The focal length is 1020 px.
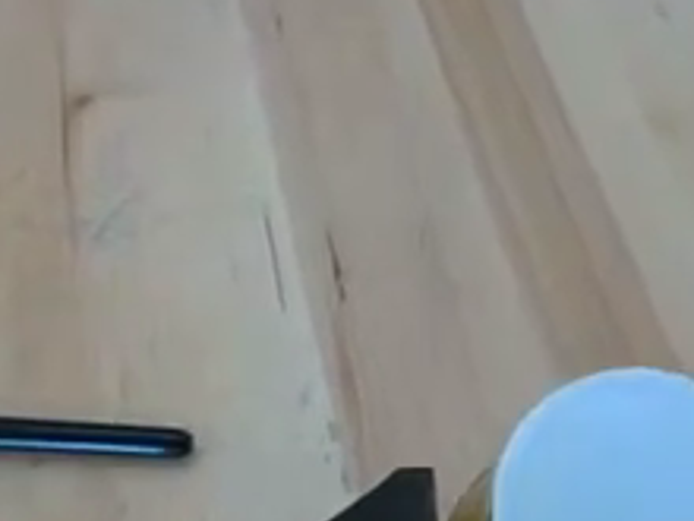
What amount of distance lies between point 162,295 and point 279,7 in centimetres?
8.0

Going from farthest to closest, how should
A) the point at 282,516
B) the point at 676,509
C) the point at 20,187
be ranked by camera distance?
the point at 20,187 → the point at 282,516 → the point at 676,509

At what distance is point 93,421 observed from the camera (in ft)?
0.654

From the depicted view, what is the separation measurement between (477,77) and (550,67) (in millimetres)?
17

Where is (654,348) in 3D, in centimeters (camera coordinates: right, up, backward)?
(6.2, -1.8, -19.8)

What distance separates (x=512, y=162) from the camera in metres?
0.224

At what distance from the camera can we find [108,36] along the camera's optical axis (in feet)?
0.818

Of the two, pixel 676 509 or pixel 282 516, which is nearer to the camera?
pixel 676 509

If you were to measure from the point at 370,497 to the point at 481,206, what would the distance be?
12.8 centimetres

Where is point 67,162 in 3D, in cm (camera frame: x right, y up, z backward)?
(-5.8, 2.0, -23.1)

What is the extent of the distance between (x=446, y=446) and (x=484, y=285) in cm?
3.6

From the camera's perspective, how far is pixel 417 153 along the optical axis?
0.228 metres

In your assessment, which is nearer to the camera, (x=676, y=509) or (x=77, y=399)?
(x=676, y=509)

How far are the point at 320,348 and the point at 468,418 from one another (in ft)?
0.107

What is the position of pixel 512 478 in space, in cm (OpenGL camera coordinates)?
(1.4, -1.9, -8.7)

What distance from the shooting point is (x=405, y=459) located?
0.625 feet

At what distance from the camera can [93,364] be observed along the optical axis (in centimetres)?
20.6

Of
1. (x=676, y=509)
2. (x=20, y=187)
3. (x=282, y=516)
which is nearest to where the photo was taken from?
(x=676, y=509)

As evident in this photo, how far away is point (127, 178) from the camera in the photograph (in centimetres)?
22.8

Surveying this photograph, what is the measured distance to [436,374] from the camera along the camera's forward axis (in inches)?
7.86

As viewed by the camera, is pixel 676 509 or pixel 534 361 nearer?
pixel 676 509

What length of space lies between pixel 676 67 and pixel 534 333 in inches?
3.15

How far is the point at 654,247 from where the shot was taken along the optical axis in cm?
21.1
